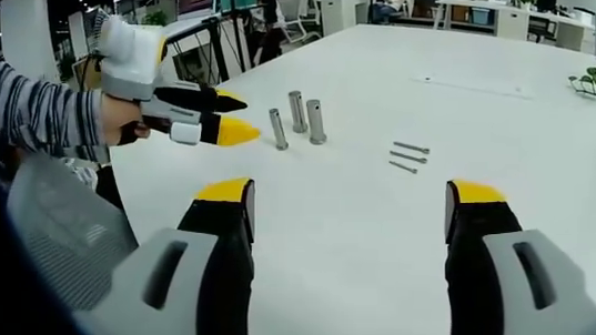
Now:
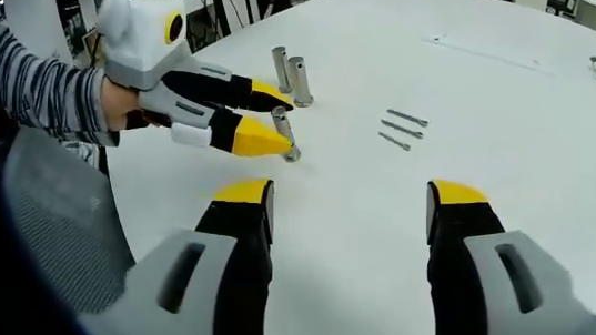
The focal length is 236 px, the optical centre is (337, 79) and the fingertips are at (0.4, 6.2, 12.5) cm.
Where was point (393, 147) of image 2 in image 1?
[402, 172]
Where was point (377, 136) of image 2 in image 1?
[387, 165]
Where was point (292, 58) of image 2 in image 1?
[309, 101]
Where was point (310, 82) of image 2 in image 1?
[323, 122]
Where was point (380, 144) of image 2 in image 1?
[389, 171]
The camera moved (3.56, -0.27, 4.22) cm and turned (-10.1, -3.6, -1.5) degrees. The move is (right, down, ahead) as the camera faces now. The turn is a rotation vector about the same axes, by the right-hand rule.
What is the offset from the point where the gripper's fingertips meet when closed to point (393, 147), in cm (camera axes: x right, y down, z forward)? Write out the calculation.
Match in image 1: (402, 172)
Lens distortion: too large to triangulate
Estimated depth ~ 23.4 cm
Right of the camera ~ 5.9 cm
Down from the camera ~ 7.1 cm
From the fingertips = (right, down, depth) - fingertips = (5.9, 7.1, 23.4) - (0.4, 6.2, 12.5) = (5.5, 0.9, 10.9) cm
Is that point where the fingertips would close? no
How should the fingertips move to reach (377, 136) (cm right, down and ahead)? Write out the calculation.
Match in image 1: (387, 165)
Lens distortion: too large to triangulate
Estimated depth ~ 24.9 cm
Right of the camera ~ 4.4 cm
Down from the camera ~ 6.3 cm
From the fingertips = (right, down, depth) - fingertips = (4.4, 6.3, 24.9) - (0.4, 6.2, 12.5) = (4.0, 0.1, 12.4) cm
Is that point where the fingertips would close? no
